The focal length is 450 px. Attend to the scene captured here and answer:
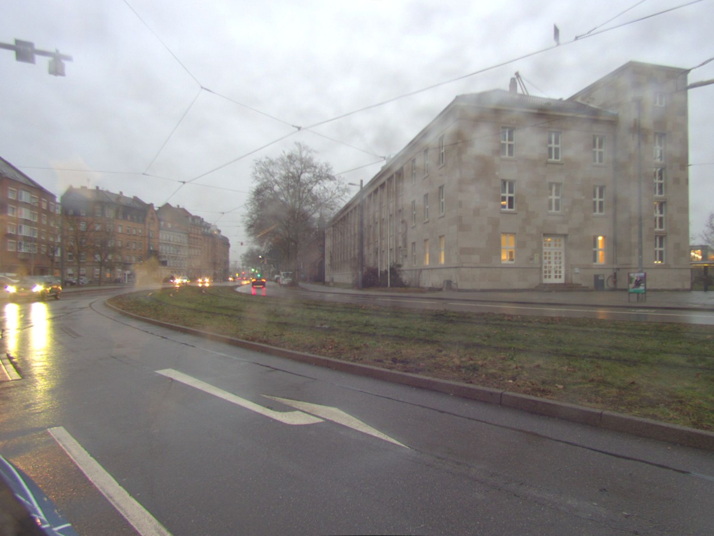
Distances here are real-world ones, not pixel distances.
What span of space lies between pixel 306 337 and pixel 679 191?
32.2 m

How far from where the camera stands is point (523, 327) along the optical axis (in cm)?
1141

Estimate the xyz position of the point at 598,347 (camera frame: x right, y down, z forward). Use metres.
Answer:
(4.35, 1.39, 7.80)

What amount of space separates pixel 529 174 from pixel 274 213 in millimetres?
30642

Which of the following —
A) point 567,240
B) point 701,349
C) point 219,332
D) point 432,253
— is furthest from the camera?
point 432,253

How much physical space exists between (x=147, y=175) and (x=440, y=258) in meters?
19.8

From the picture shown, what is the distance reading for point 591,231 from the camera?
30.6 meters

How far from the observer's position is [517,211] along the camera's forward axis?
2954cm

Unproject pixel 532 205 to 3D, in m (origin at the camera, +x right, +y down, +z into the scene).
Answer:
(12.02, -4.16, 29.82)

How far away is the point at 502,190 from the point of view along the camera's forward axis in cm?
3000

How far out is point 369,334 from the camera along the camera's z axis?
34.2ft

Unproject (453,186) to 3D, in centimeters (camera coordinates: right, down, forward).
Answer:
(651, -529, 2958)

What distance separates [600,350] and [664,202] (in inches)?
1163

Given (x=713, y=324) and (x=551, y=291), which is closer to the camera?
(x=713, y=324)

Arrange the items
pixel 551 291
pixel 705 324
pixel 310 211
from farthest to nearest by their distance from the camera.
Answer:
pixel 310 211, pixel 551 291, pixel 705 324

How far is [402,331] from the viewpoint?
10.8m

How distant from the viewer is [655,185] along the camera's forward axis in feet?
99.7

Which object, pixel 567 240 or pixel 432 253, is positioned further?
pixel 432 253

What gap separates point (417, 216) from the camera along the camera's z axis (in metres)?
37.1

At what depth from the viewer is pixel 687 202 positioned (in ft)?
100

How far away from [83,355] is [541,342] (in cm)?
876

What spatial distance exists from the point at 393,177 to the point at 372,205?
30.3 ft
